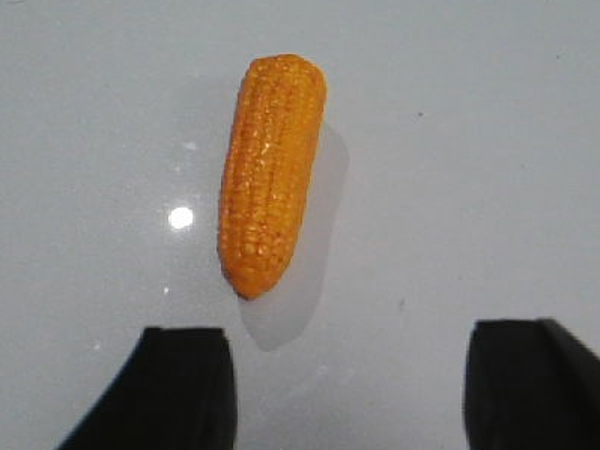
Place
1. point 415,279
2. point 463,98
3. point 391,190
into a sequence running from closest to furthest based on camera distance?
1. point 415,279
2. point 391,190
3. point 463,98

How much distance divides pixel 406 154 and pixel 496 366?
12.03 inches

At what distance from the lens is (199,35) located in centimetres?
45.6

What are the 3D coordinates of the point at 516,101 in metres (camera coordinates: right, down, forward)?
(0.123, -0.070, 0.413)

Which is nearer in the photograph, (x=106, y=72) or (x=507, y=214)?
(x=507, y=214)

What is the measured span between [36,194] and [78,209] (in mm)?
26

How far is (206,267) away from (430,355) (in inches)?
4.65

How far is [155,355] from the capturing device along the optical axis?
10.5cm

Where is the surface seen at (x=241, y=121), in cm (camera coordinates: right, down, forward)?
(-3.0, -5.2, 37.3)

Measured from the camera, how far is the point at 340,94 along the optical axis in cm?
42.5

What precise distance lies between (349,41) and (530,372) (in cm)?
36.9

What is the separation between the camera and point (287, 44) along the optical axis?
1.466 feet

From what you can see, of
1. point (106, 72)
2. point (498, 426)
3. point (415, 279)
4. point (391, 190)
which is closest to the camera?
point (498, 426)

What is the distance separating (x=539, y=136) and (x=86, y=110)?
25.7cm

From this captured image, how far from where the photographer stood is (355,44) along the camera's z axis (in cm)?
44.3

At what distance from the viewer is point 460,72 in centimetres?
42.7

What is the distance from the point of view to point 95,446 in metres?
0.09

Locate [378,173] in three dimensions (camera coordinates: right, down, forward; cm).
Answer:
(4.2, -2.7, 39.6)

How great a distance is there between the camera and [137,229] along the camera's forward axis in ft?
1.27

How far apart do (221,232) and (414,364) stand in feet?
0.35

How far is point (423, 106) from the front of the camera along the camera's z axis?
1.367ft

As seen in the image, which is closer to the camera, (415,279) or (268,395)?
(268,395)

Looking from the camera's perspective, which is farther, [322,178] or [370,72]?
[370,72]
